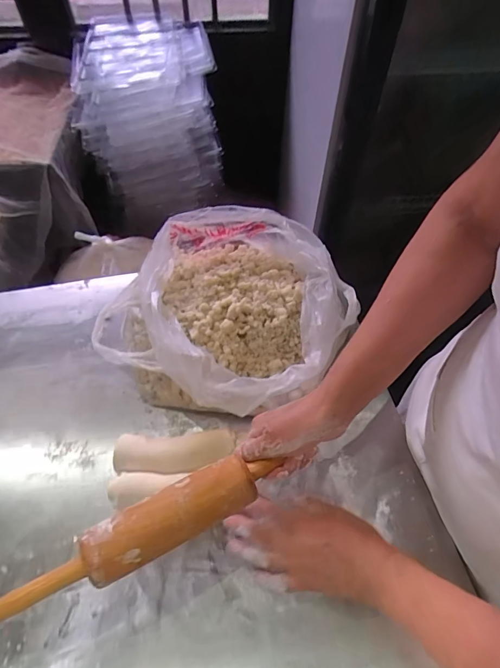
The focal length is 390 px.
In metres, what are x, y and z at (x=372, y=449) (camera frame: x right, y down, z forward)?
(0.169, 0.159, 0.540)

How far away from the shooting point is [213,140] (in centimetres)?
98.3

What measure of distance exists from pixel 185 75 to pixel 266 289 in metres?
0.567

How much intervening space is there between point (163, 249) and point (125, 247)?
319mm

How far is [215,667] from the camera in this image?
0.412m

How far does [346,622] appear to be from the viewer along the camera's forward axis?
429 mm

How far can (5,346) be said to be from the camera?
61.8 centimetres

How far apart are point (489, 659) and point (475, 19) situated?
2.519 feet

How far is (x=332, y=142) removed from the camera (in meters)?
0.650

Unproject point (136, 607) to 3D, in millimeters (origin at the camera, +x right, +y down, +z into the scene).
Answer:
(-128, 308, 442)

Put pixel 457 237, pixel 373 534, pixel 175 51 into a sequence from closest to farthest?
pixel 457 237, pixel 373 534, pixel 175 51

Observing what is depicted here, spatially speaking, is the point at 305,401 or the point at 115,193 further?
the point at 115,193

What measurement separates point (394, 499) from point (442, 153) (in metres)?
0.706

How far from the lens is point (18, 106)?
0.938 metres

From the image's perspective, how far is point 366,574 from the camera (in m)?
0.375

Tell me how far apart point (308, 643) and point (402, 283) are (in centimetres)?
39.3

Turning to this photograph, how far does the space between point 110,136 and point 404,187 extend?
65.2 centimetres

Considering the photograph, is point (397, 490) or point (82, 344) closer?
point (397, 490)

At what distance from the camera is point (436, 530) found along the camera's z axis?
48.2 centimetres

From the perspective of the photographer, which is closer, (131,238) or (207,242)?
(207,242)

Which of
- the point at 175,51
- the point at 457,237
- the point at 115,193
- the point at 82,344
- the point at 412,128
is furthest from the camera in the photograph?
the point at 115,193

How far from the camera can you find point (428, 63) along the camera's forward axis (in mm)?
609

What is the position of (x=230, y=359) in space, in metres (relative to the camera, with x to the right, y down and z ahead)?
(-0.027, 0.034, 0.534)
